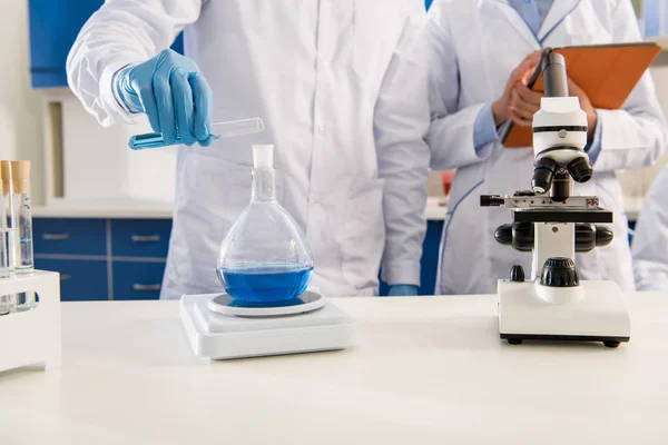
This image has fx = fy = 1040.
**Any idea how wide the glass flask is?**
about 0.10 metres

**Which one is physically bigger: the microscope, or the test tube located at x=22, y=227?**
the microscope

**Is the test tube located at x=22, y=227's width under 0.04 metres?**
yes

**What size is the glass flask along its longest edge?**
about 0.19 metres

